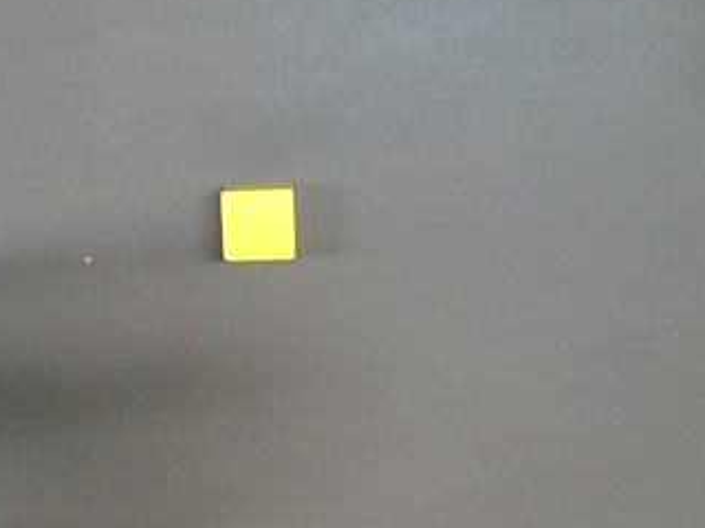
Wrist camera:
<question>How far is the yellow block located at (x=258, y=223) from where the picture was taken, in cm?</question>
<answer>57.8 cm</answer>
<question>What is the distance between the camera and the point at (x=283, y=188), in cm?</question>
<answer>57.9 cm</answer>
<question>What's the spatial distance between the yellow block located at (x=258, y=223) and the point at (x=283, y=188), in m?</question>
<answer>0.029 m</answer>
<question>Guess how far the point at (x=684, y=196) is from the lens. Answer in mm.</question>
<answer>649 mm</answer>
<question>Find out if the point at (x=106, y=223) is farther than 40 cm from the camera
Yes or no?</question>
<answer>Yes</answer>
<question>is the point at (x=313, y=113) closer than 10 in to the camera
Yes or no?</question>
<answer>No</answer>
